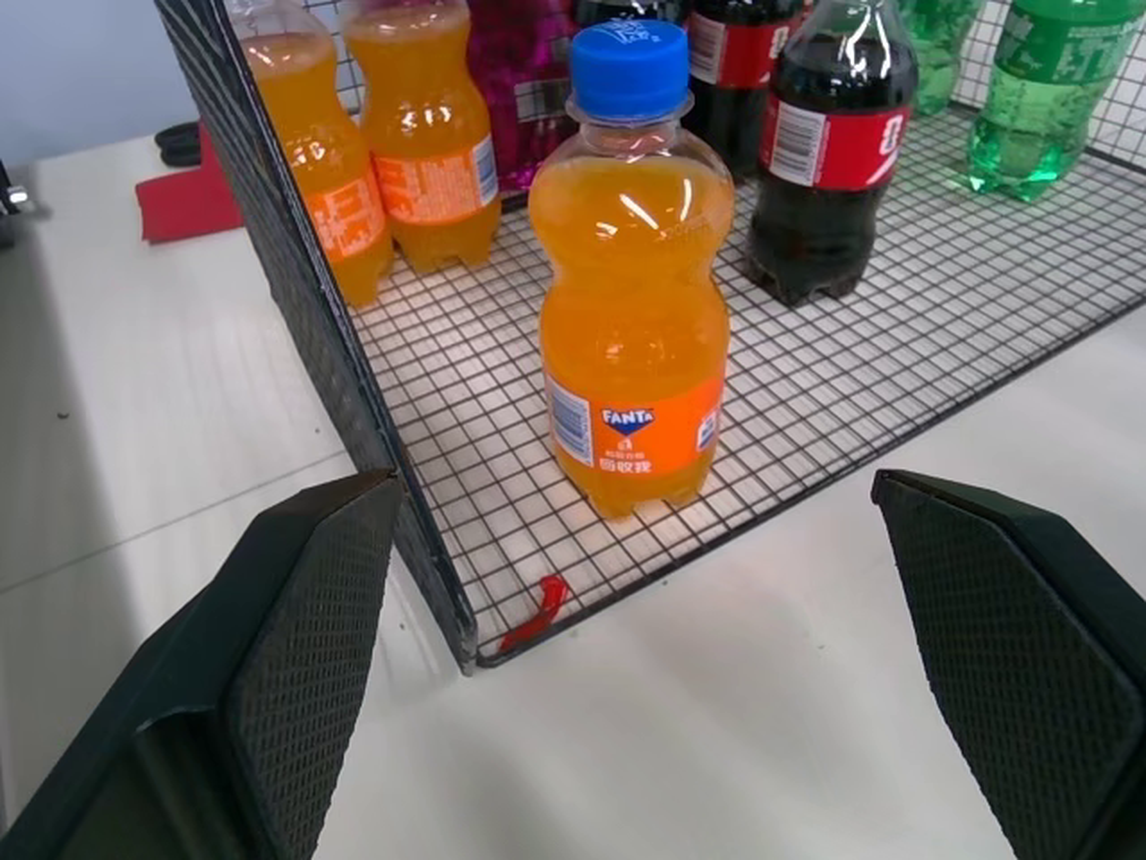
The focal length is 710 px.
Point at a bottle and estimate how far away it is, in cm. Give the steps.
Pixel: (423, 115)
Edges: (369, 142), (488, 118)
Apparent size = sqrt((488 - 369)**2 + (142 - 118)**2) = 121 px
Actual size ~ 5.8 cm
Distance = focal length * actual size / apparent size = 710 * 5.8 / 121 = 34.0 cm
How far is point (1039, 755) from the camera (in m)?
0.069
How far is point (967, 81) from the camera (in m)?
0.474
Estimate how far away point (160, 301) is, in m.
0.384
